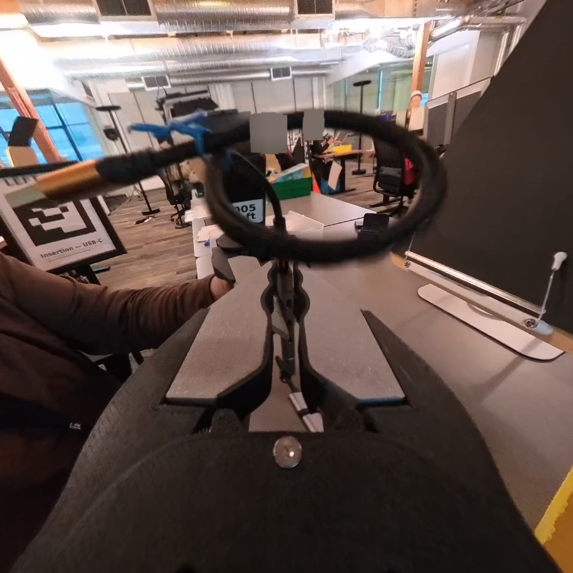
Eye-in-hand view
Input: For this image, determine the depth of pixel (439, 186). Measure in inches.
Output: I'd estimate 3.4 in.
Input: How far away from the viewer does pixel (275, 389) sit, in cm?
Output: I'd say 36.1 cm.
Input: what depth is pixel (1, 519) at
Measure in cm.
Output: Approximately 24.1 cm.
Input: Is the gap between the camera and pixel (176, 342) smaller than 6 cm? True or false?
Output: false
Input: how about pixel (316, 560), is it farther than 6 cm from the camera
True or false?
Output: false
